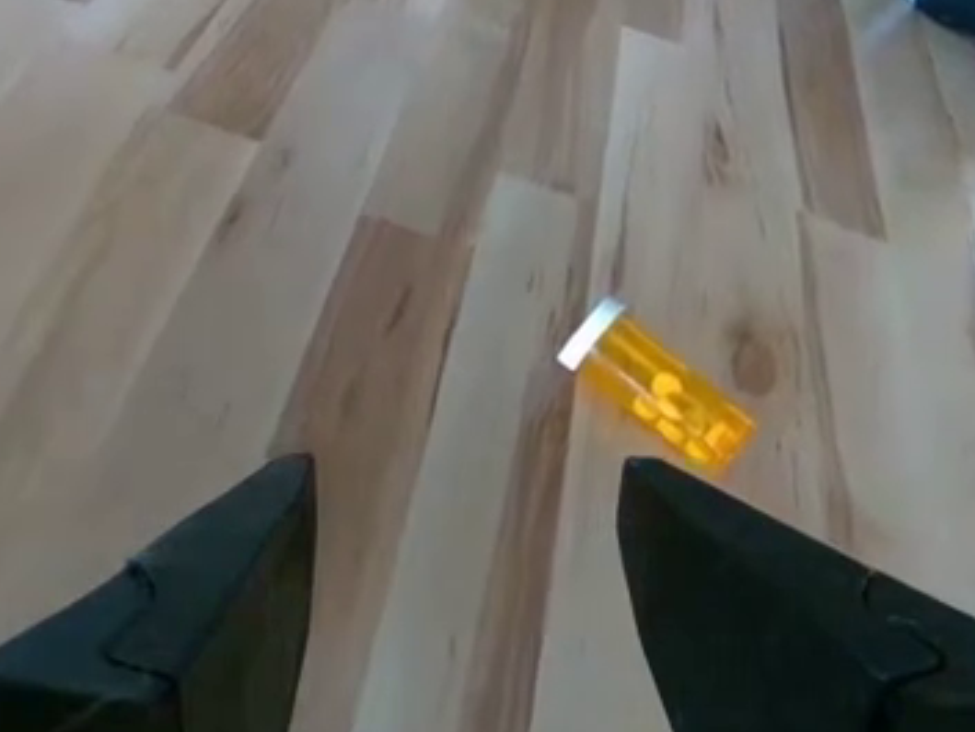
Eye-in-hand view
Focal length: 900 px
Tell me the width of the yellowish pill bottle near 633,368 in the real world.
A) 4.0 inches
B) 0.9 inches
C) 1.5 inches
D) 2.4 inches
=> B)
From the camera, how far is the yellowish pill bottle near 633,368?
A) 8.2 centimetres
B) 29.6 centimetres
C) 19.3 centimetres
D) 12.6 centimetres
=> B)
